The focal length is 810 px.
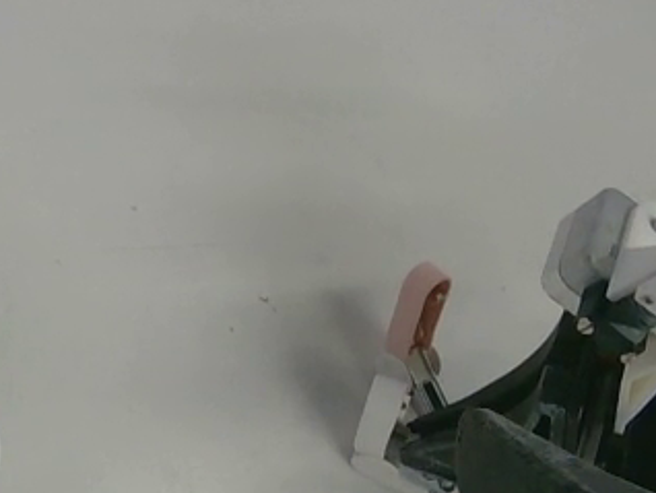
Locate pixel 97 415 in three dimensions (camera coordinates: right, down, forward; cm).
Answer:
(-11.0, 8.1, 37.2)

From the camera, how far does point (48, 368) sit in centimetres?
36.9

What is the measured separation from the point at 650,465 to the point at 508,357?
0.655 ft

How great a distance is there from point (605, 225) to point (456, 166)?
0.886 feet

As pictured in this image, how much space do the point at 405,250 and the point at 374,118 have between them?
0.091 m

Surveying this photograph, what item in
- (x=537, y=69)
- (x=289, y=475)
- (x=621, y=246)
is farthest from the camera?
(x=537, y=69)

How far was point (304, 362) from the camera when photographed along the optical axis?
439mm

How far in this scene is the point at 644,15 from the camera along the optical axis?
2.400 ft

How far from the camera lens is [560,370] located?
0.324 metres

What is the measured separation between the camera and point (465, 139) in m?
0.569

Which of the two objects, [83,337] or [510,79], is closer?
[83,337]

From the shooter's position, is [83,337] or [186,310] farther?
[186,310]

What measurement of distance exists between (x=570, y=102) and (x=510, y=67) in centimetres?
5.5

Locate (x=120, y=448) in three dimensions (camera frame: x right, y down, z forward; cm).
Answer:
(-9.9, 9.6, 37.1)

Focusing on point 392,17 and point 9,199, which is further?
point 392,17

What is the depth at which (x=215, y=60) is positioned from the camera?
0.492 m

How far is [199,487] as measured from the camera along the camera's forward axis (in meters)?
0.383

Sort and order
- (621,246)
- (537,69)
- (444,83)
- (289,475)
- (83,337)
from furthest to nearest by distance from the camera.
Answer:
(537,69)
(444,83)
(289,475)
(83,337)
(621,246)

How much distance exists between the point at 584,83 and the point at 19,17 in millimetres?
422

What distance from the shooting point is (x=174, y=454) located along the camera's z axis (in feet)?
1.255

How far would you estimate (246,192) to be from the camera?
1.525 feet

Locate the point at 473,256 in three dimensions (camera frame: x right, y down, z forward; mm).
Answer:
(90, 8, 530)

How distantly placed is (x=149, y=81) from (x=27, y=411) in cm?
20.4
